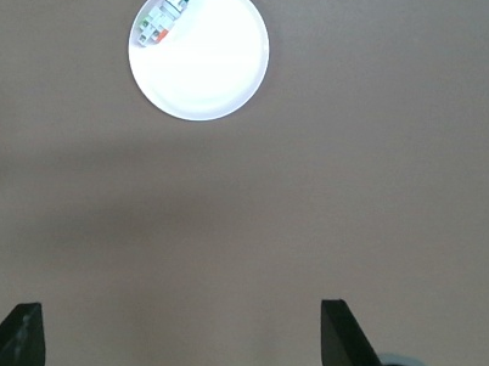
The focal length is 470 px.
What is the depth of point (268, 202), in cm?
66.7
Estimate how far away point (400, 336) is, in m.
0.70
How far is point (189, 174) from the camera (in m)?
0.66
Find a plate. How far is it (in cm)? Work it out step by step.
Pixel: (203, 69)
Endpoints: (129, 49), (268, 49)
Span in the image = 268 - 129 = 139 px
Physical span ≈ 18.3 cm
Depth = focal length · physical span / span in the image = 470 · 18.3 / 139 = 61.9 cm
